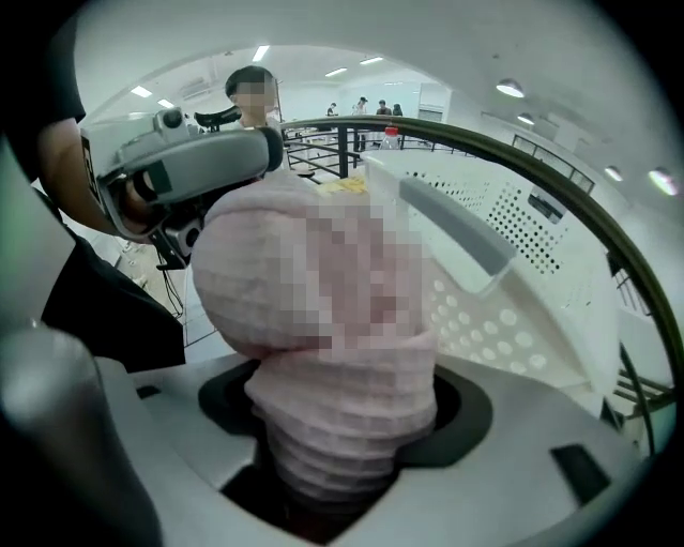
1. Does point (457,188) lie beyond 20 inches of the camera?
No.
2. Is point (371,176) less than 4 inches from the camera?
No.
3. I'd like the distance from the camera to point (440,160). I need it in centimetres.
Point (440,160) sits about 17 centimetres away.
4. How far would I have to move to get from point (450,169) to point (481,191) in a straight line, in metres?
I'd say 0.13 metres.
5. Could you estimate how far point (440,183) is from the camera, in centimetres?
I'd estimate 20 centimetres.
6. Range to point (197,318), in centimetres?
That's 25 centimetres.
